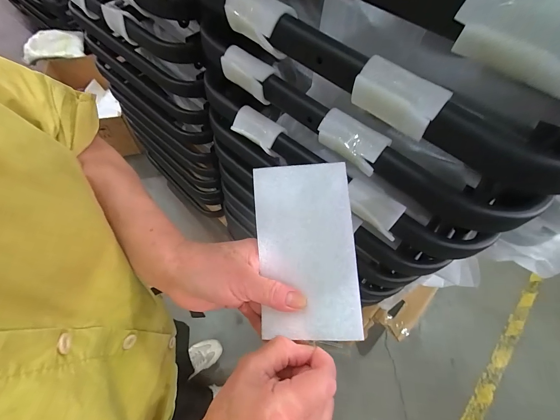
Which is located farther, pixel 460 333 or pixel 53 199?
pixel 460 333

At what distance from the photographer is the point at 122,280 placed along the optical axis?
235 millimetres

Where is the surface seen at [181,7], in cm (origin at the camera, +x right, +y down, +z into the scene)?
(-17.3, -35.6, 49.0)

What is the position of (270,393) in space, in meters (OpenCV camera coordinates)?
(-0.006, 0.116, 0.177)

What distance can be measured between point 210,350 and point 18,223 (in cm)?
104.6

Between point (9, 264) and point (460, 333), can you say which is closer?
point (9, 264)

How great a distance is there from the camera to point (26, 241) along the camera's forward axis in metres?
0.160

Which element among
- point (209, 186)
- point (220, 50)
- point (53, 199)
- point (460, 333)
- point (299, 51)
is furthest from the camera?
point (460, 333)

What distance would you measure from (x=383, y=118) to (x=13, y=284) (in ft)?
1.023

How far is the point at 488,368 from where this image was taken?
1128mm

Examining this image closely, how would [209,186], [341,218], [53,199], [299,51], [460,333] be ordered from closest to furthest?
[53,199] < [341,218] < [299,51] < [209,186] < [460,333]

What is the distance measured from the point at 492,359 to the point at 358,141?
1.318 metres

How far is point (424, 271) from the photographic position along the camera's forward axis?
1.457ft

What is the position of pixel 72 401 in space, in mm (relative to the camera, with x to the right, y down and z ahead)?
(-121, 112, 163)

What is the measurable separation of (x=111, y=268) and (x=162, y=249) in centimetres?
4.3

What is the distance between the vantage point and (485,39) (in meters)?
0.183

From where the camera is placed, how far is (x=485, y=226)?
1.006ft

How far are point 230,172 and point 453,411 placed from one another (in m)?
1.219

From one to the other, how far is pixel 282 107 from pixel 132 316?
31.0 centimetres

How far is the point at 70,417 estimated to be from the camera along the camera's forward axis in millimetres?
159

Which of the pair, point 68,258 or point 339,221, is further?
point 339,221

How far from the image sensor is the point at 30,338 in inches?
6.03

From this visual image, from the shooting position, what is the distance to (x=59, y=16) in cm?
180.5
